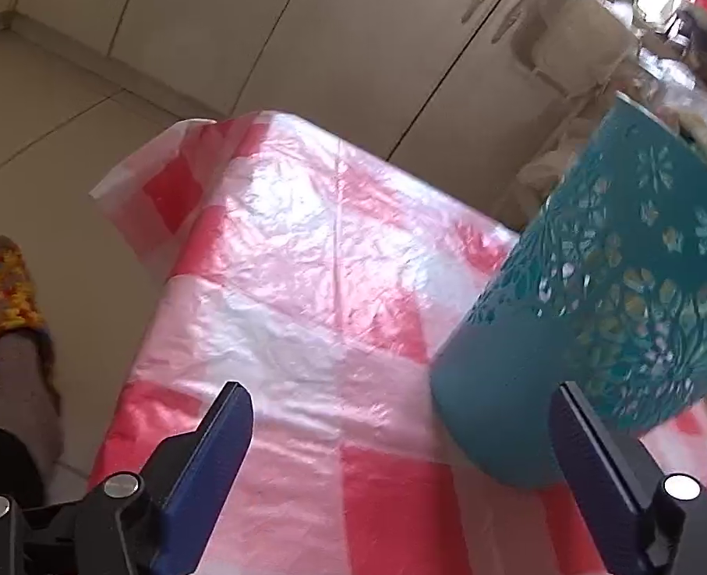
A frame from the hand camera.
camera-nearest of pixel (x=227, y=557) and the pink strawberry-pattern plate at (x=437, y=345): Pink strawberry-pattern plate not visible.
checked tabletop position in the image: (x=323, y=319)
